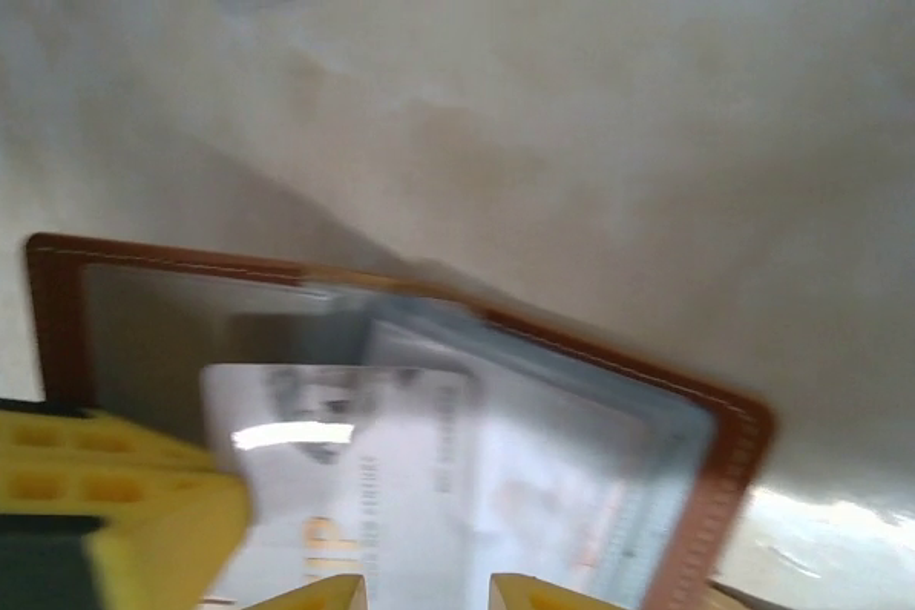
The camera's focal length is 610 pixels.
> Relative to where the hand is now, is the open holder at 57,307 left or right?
left
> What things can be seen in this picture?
There is a brown-edged holder with clear pockets, a white card with dark and orange printing, yellow and black gripper parts, and a pale mottled surface.
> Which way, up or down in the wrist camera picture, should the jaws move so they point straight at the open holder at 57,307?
up
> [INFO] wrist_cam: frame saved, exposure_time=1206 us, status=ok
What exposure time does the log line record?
The log line records an exposure time of 1206 us.
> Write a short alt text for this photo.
A blurry close-up of a white card over an open brown-edged holder, with yellow gripper parts at the edge of the view.
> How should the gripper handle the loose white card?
Grip it gently by its edges so that it doesn't bend or get scratched.
